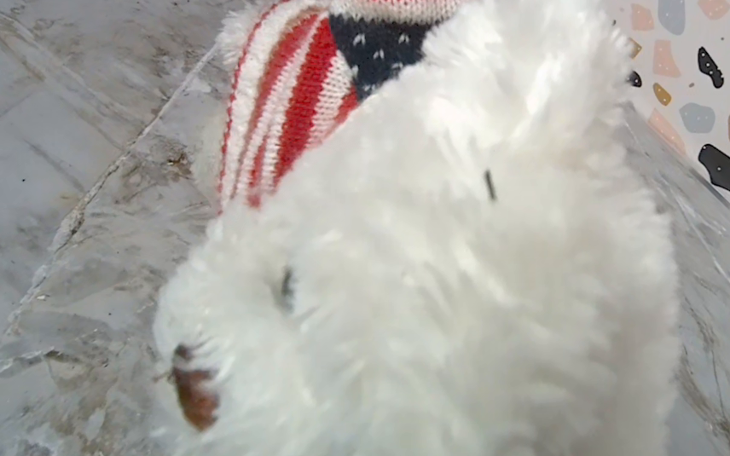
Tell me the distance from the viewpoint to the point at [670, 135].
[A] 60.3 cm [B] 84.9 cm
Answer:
[A]
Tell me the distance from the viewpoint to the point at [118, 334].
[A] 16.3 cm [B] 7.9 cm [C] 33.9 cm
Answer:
[C]
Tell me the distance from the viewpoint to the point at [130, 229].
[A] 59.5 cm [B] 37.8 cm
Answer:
[B]
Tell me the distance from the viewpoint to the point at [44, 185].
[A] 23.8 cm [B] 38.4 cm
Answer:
[B]
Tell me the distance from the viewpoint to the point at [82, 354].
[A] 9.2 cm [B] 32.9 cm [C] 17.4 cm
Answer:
[B]
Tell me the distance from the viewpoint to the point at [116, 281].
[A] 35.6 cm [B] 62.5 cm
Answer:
[A]
